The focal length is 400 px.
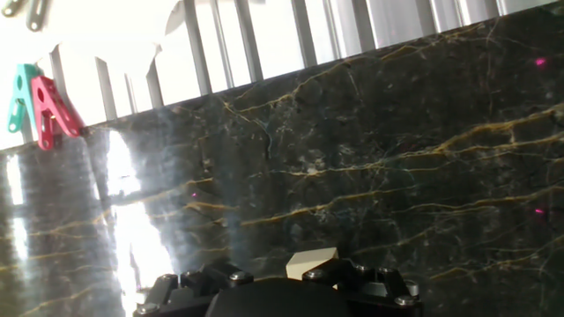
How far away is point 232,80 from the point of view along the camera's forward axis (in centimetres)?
28.9

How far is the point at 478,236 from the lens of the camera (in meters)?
0.254

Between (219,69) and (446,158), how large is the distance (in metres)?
0.168

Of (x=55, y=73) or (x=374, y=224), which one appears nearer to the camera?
(x=374, y=224)

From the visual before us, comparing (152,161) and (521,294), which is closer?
(521,294)

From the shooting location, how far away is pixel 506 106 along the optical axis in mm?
249

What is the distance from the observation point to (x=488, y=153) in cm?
25.2

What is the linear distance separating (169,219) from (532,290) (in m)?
0.249

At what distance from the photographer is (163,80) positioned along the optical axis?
300 mm

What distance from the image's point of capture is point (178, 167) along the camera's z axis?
0.298 metres

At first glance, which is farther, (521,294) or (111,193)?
(111,193)

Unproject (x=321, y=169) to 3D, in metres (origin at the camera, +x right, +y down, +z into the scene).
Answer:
(0.025, 0.011, 0.275)

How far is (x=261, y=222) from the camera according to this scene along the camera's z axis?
28.5 centimetres

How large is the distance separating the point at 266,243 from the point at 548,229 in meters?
0.180

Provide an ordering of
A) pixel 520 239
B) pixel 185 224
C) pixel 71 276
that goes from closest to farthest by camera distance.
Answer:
pixel 520 239, pixel 185 224, pixel 71 276

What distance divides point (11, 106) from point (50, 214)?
0.298ft

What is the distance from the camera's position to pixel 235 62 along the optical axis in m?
0.288

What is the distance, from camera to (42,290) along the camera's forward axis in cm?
32.4

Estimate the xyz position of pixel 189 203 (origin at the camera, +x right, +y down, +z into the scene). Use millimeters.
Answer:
(-71, 37, 296)

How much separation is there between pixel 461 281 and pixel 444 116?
0.106 meters

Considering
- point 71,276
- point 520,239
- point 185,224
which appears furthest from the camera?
point 71,276

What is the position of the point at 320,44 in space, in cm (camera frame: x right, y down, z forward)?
(2.4, -7.6, 27.5)

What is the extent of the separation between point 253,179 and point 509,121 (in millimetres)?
171
